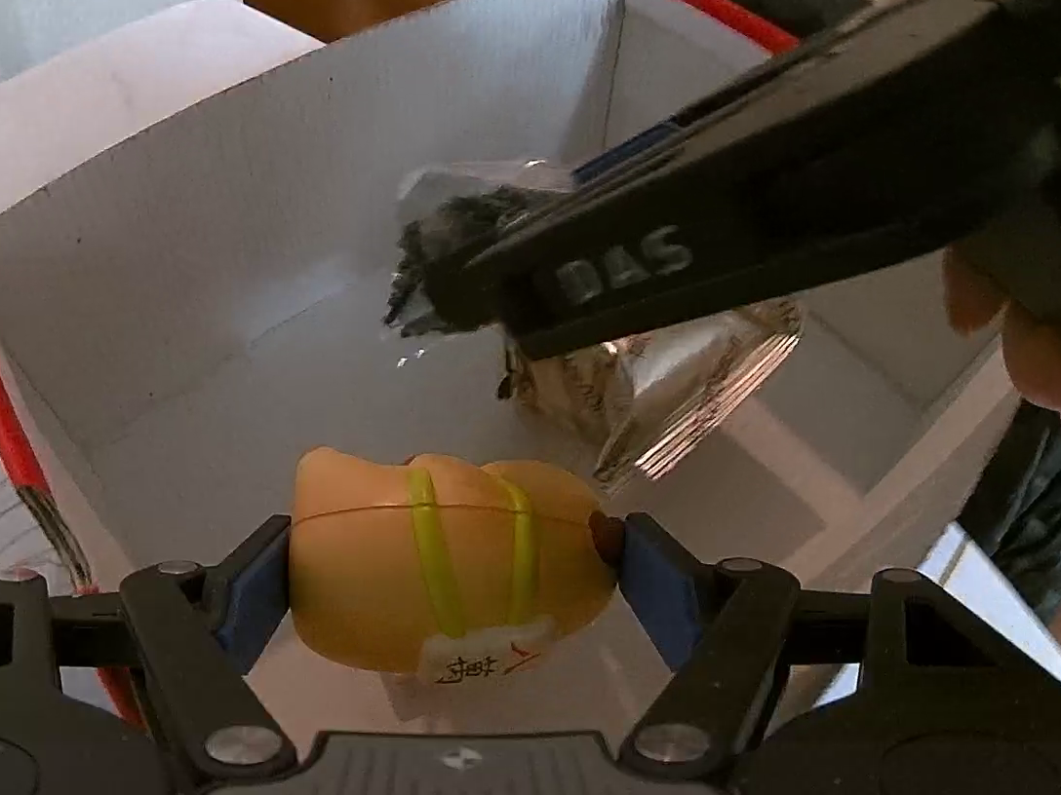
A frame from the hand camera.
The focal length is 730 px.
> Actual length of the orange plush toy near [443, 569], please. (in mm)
62
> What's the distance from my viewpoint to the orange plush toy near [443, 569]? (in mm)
125
